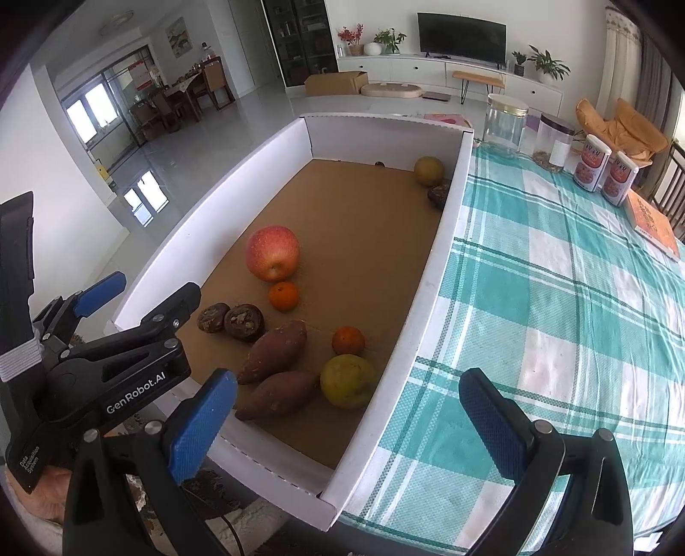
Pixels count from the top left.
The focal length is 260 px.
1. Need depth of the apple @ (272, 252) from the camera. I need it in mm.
around 277 mm
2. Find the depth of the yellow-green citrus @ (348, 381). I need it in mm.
around 211 mm
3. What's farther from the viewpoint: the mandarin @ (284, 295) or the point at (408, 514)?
the mandarin @ (284, 295)
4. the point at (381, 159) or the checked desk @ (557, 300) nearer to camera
the checked desk @ (557, 300)
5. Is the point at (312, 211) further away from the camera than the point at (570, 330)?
yes
